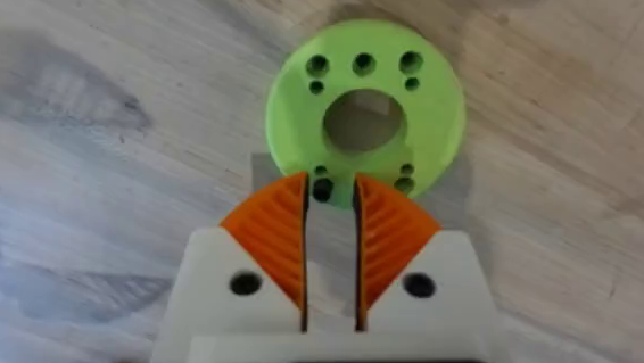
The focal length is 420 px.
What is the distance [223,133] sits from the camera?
0.712 feet

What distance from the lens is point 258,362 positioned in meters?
0.101

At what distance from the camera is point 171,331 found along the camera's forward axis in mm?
111

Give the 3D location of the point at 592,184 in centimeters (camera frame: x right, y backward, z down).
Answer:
(14.5, -22.3, 0.2)

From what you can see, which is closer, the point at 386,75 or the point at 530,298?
the point at 386,75

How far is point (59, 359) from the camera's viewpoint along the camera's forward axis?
30.2 centimetres

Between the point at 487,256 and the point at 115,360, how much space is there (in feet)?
0.873

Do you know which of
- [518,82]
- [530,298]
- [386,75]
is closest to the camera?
[386,75]

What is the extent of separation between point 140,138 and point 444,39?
161 millimetres

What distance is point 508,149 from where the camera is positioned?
0.216 metres

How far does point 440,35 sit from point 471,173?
7.4 centimetres

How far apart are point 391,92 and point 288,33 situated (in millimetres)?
56

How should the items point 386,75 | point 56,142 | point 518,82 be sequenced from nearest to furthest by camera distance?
point 386,75, point 518,82, point 56,142

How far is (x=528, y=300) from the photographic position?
0.850ft

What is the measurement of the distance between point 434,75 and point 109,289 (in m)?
0.236

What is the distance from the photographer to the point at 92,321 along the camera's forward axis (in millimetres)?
282

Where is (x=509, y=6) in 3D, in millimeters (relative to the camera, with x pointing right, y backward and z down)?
(84, -186, -79)

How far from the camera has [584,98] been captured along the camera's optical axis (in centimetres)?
20.3

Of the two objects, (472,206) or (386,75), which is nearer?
(386,75)

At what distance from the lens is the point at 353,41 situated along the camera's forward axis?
0.566 ft

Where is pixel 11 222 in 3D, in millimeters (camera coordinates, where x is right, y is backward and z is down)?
(-185, -248, 24)

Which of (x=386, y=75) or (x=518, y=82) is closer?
(x=386, y=75)

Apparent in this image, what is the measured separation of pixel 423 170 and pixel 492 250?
0.245 ft
